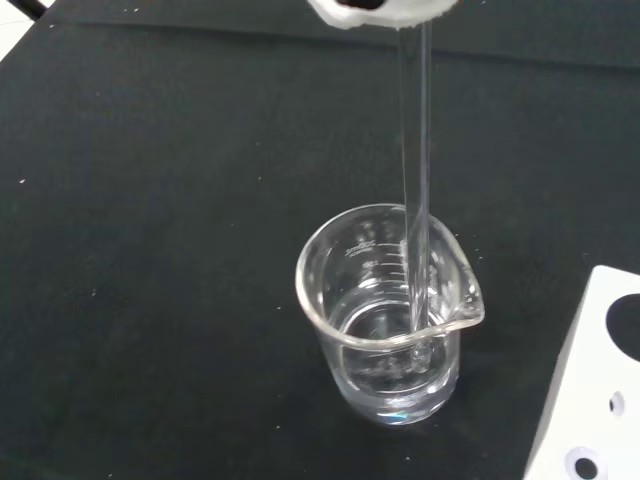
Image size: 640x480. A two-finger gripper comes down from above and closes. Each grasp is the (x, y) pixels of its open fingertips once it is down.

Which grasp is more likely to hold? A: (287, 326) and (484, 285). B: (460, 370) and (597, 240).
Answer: A

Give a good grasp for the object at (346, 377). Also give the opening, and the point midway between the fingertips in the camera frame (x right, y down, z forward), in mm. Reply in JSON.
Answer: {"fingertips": [[286, 316], [488, 290]], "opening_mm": 90, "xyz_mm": [28, 28, 272]}

